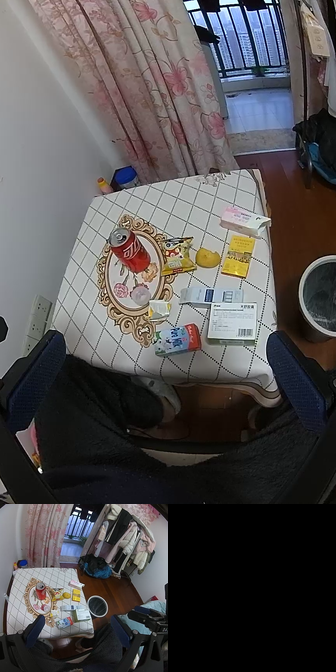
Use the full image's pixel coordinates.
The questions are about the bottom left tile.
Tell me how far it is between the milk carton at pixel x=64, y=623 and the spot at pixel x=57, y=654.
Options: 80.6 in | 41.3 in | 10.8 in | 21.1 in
21.1 in
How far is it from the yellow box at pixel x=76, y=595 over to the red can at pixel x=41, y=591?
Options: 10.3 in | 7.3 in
10.3 in
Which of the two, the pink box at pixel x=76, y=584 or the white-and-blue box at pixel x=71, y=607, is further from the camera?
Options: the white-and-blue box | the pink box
the pink box
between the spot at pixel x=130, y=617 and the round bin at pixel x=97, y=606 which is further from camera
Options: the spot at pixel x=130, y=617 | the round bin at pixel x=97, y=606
the round bin at pixel x=97, y=606
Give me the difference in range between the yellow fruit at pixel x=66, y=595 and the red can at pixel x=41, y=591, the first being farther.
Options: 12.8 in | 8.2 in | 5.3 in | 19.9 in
5.3 in
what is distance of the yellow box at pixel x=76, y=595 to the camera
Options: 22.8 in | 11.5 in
22.8 in
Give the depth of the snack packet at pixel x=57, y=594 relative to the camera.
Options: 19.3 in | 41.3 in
19.3 in
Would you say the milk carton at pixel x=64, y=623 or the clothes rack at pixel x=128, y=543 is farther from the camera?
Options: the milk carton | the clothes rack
the clothes rack
